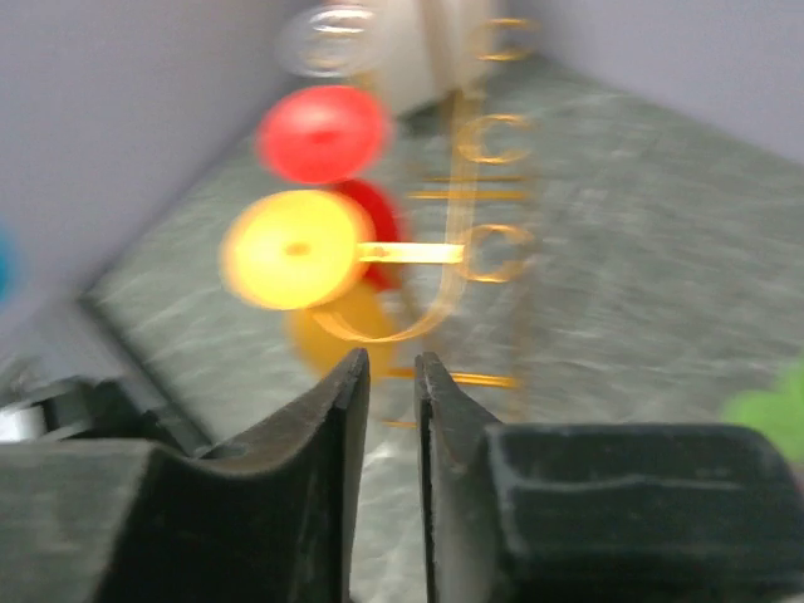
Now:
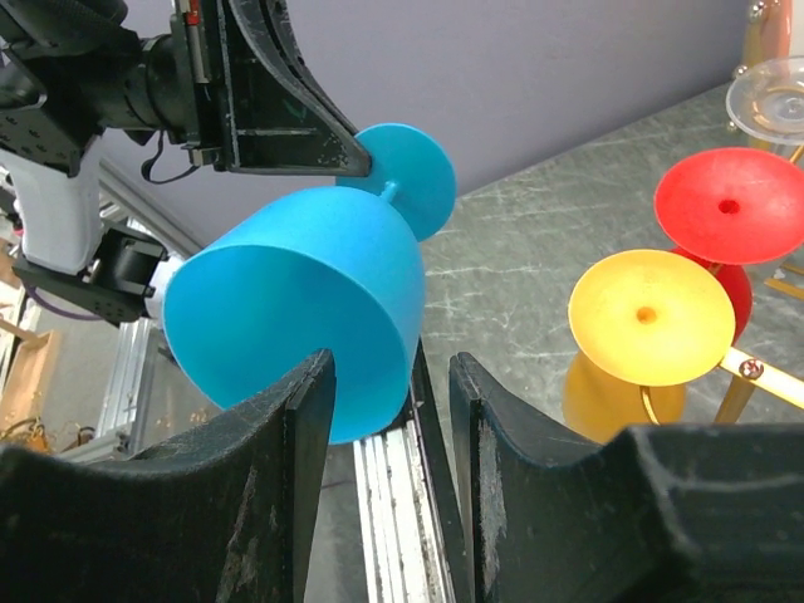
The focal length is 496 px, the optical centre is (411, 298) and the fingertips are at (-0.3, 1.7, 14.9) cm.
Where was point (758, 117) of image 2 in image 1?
[312, 60]
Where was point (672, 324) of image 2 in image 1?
[317, 246]
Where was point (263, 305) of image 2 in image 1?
out of view
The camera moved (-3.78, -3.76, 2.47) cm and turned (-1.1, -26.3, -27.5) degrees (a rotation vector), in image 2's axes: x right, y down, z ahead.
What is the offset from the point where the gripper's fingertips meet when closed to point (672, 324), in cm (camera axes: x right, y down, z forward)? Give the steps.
Same point in image 1: (317, 246)
Lens distortion: small
With the camera's turn undone = (317, 246) rotated by (1.1, 26.3, 27.5) degrees = (579, 252)
Shift in x = 579 − 672 = -93 px
Pixels from centre = 579 − 411 = 168 px
Depth = (focal length × move right − pixels from centre × move ahead) ÷ shift = (496 × (-3.78) − 168 × 2.47) ÷ (-93) = (-1874.88 − 414.96) ÷ (-93) = -2289.84 ÷ (-93) = 24.6 cm
Right of the camera = (x − centre x) × depth ÷ focal length = (672 − 411) × 24.6 ÷ 496 = 12.9 cm
Down from the camera = (y − centre y) × depth ÷ focal length = (324 − 298) × 24.6 ÷ 496 = 1.3 cm
Offset = (right, down, depth) − fingertips = (12.9, 1.3, 24.6) − (-0.3, 1.7, 14.9) = (13.2, -0.4, 9.7) cm
Between the fingers? no
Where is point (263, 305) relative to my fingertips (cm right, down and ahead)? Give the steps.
Same point in image 1: out of view, so can't triangulate
Depth by eye ≈ 19.9 cm
Right of the camera = (x − centre x) × depth ÷ focal length = (263 − 411) × 19.9 ÷ 496 = -5.9 cm
Down from the camera = (y − centre y) × depth ÷ focal length = (305 − 298) × 19.9 ÷ 496 = 0.3 cm
Offset = (right, down, depth) − fingertips = (-5.9, 0.3, 19.9) − (-0.3, 1.7, 14.9) = (-5.6, -1.4, 5.0) cm
Between the fingers? no
